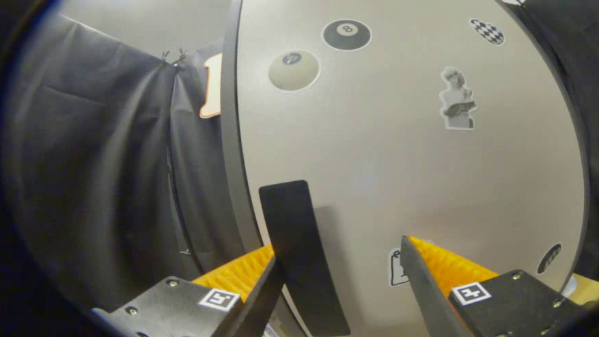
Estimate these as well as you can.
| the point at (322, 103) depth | 16 centimeters |
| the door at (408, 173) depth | 15 centimeters |
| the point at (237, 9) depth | 19 centimeters |
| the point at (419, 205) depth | 14 centimeters |
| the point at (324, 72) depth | 16 centimeters |
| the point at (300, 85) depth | 16 centimeters |
